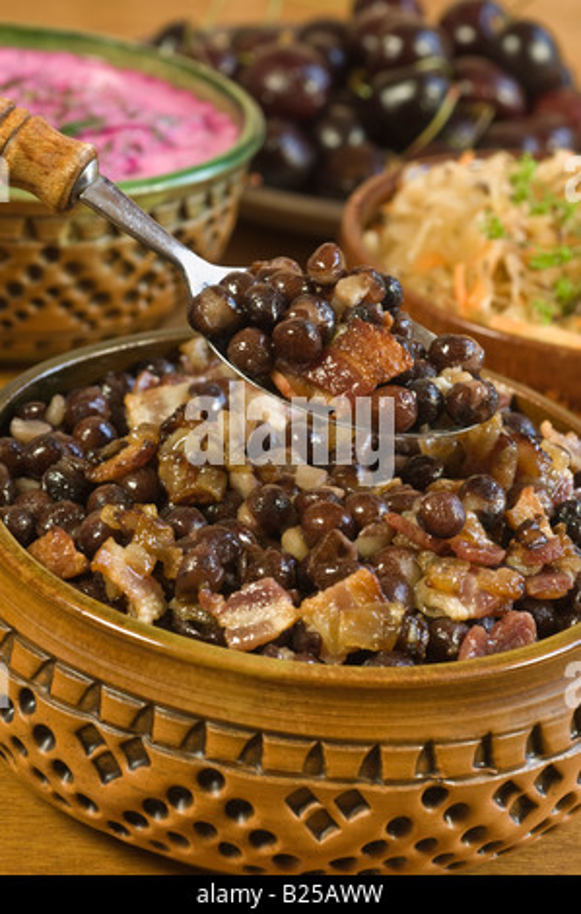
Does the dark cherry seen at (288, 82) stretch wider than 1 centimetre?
Yes.
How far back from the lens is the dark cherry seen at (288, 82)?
Roughly 58.7 centimetres from the viewpoint.
